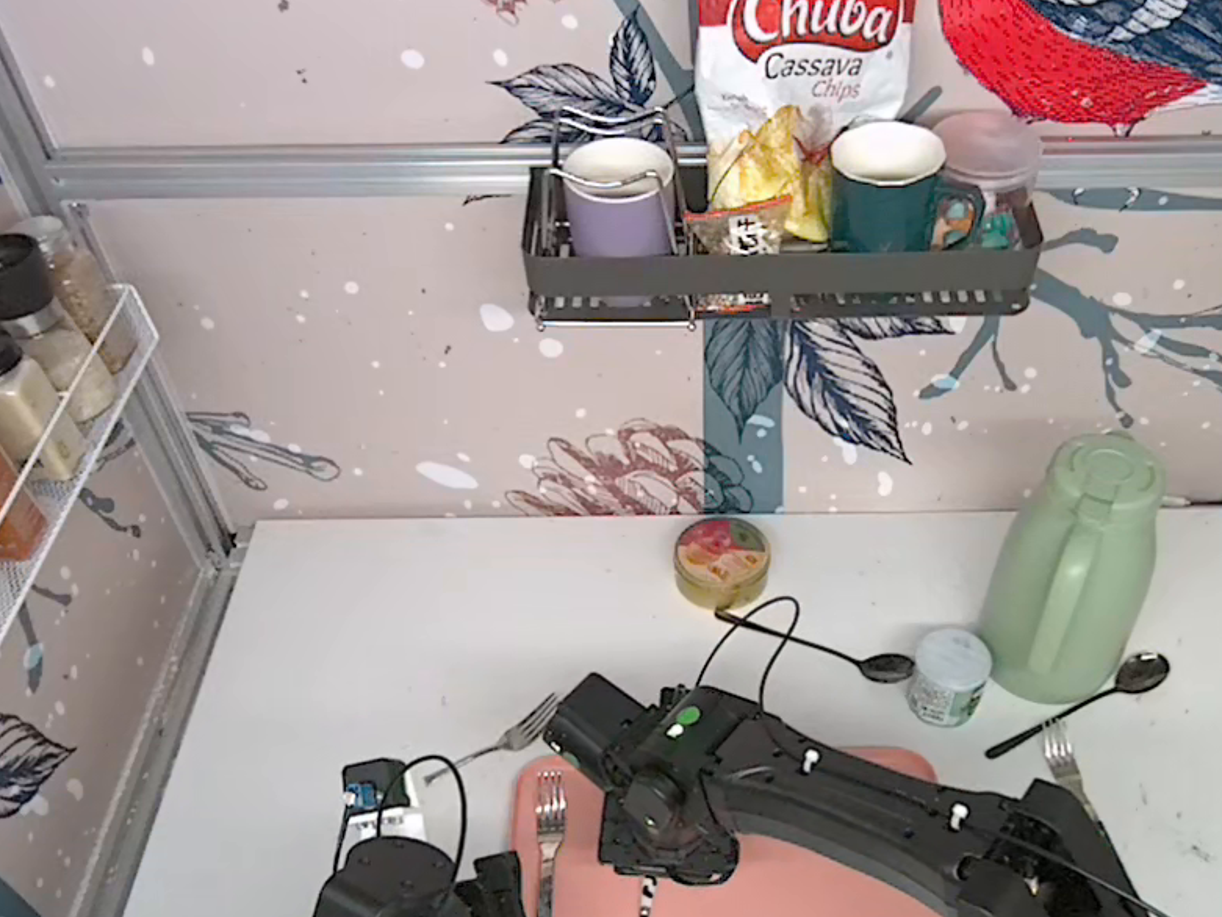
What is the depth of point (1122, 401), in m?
1.21
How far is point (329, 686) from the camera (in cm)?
110.8
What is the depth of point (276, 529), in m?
1.25
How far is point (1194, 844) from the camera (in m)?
0.99
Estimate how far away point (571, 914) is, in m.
0.94
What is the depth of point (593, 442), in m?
1.21
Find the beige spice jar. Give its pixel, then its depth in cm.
(13, 406), 77.4 cm
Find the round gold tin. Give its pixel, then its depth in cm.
(720, 565), 115.8 cm
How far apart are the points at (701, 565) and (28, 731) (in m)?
0.62
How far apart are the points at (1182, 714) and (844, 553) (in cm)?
36.8
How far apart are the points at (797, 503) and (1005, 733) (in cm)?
35.7
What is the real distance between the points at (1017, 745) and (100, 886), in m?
0.84
